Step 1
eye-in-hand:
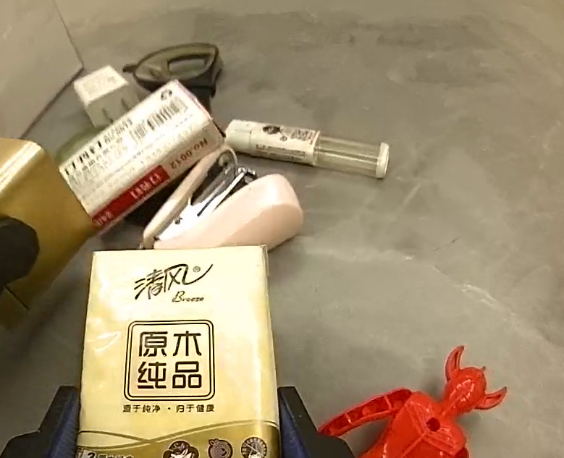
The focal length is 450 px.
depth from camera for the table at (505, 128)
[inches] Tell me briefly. I'd estimate 8.8 inches.
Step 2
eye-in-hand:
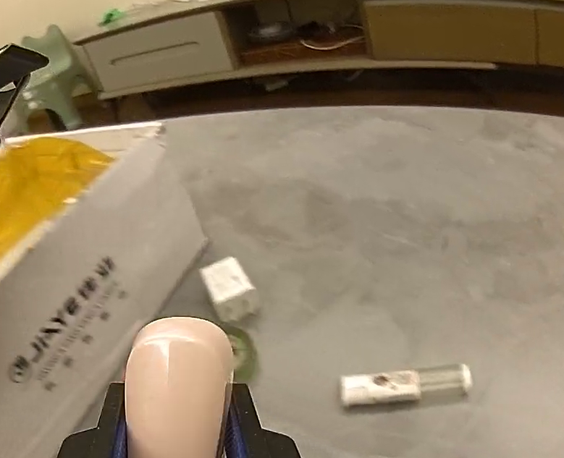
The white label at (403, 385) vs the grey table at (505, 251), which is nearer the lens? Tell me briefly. The white label sits closer.
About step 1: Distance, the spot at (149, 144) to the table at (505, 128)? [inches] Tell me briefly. Just about 7.4 inches.
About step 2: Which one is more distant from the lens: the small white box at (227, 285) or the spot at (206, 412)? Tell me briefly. That would be the small white box at (227, 285).
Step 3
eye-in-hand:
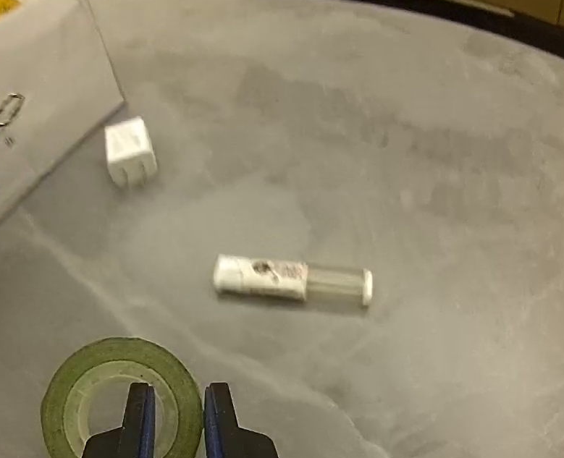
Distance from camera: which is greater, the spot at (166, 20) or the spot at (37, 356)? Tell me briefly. The spot at (166, 20), by depth.
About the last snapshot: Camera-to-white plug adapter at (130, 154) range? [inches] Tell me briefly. Depth: 10.6 inches.
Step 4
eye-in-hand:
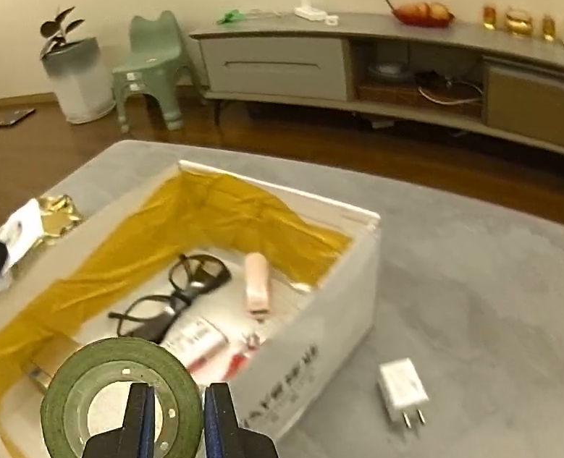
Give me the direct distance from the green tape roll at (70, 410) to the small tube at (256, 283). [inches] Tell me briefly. approx 12.2 inches
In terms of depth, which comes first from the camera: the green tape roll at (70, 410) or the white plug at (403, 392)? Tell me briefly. The closer one is the green tape roll.
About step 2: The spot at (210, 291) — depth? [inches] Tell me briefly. I'd estimate 12.6 inches.
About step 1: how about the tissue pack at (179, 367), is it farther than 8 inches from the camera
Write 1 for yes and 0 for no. 0
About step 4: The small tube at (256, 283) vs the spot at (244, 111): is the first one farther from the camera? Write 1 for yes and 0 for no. 0
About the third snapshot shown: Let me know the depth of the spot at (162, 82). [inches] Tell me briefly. I'd estimate 14.4 inches.
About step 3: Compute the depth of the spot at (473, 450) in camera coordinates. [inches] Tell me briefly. Roughly 6.8 inches.
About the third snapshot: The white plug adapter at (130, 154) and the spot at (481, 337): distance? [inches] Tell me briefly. I'd say 9.1 inches.
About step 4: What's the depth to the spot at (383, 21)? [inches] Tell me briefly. That's 59.7 inches.
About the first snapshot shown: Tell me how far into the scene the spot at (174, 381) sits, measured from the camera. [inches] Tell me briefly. 4.1 inches, roughly.
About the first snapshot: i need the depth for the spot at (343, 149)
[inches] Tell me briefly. About 8.1 inches from the camera.
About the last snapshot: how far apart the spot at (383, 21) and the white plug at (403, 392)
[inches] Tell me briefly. About 60.0 inches.
